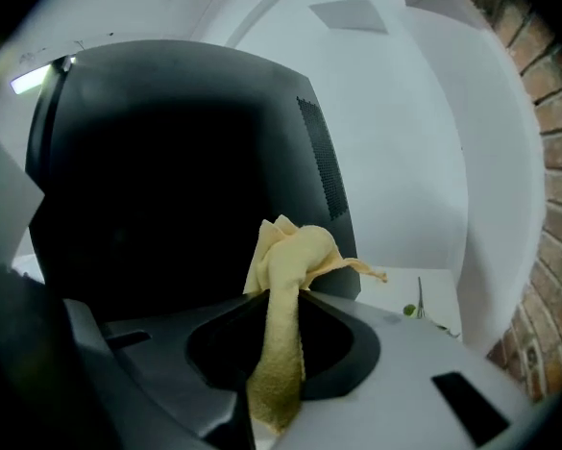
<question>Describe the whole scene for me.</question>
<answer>A gripper is holding a piece of soft fabric in front of a large, dark, glossy surface with a patch of small perforations along one side. Behind it are smooth white surfaces, with a bit of green plant-like detail low on the right. Brickwork shows along the right edge, and a bright light is visible at the upper left.</answer>
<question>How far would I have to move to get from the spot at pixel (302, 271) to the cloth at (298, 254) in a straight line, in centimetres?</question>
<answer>1.4</answer>
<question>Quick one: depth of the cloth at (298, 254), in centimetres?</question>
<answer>11.1</answer>
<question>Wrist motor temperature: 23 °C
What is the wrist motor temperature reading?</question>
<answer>23 °C</answer>
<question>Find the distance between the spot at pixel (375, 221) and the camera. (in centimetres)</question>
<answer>44.5</answer>
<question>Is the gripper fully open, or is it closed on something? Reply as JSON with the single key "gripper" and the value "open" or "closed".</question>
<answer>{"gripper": "closed"}</answer>
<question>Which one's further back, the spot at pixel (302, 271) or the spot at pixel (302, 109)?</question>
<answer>spot at pixel (302, 109)</answer>
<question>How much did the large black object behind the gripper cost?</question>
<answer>I can't tell its price from a photo.</answer>
